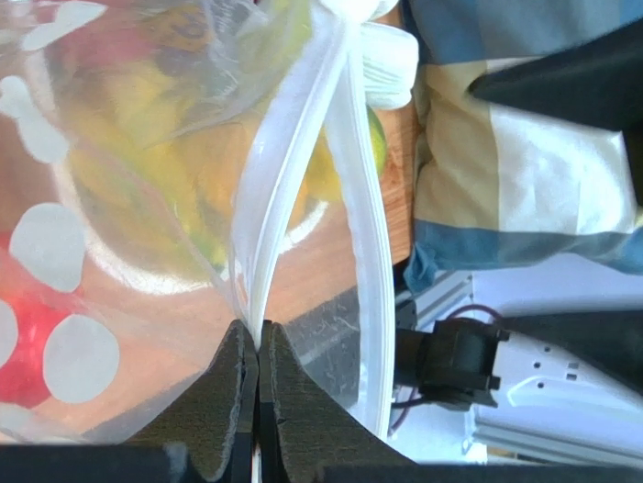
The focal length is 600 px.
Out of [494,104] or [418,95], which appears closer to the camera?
[494,104]

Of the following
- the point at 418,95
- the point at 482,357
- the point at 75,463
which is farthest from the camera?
the point at 418,95

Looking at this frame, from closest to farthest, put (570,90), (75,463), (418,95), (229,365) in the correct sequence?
(75,463), (229,365), (570,90), (418,95)

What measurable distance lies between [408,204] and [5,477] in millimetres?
733

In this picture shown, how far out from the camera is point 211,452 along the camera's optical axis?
0.071 m

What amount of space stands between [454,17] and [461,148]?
14.1 cm

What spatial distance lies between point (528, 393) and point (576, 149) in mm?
263

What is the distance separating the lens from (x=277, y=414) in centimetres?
8.6

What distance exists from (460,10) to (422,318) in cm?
37.2

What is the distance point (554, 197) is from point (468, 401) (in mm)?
247

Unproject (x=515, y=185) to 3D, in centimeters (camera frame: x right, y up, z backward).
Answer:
(21.2, 6.2, -68.3)

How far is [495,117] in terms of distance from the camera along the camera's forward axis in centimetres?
67.1

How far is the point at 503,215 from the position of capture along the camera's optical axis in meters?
0.703

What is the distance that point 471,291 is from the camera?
911 mm

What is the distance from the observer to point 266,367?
0.354 feet

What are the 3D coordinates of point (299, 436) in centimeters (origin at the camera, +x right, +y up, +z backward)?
(-0.3, -2.6, -7.7)

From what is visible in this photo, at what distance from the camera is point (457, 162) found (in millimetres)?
711

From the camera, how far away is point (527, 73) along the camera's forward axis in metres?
0.224

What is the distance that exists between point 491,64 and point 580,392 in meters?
0.343

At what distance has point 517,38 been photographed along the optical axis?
63.5 cm

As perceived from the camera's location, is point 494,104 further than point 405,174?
No

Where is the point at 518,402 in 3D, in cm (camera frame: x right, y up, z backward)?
(18.1, -15.0, -56.7)

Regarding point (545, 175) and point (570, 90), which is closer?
point (570, 90)
